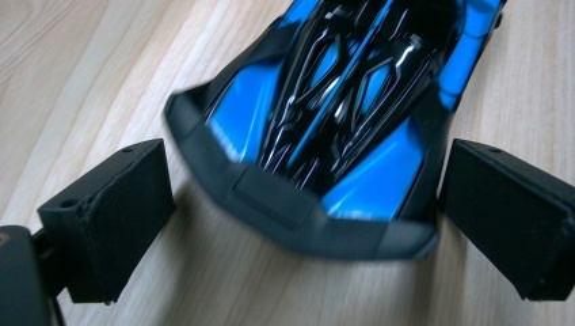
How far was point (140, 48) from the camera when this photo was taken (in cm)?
12.0

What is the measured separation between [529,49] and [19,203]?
20.4 cm

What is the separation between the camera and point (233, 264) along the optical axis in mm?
92

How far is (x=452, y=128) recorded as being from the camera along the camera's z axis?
111mm

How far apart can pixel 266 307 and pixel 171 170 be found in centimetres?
5.1

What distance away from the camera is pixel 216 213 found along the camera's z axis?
3.81 inches

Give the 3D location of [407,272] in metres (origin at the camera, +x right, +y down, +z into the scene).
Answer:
(0.035, 0.032, 0.086)

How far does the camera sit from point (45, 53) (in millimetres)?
118

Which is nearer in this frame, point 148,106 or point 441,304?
point 441,304

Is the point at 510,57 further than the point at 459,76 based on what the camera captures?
Yes

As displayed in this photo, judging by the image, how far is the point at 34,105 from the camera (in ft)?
0.358

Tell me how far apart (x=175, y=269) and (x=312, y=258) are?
0.042 m

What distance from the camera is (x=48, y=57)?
0.385 feet

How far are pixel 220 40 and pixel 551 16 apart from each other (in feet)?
0.488

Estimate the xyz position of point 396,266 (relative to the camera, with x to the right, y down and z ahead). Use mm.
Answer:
(31, 30, 85)

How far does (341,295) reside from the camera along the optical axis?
90mm
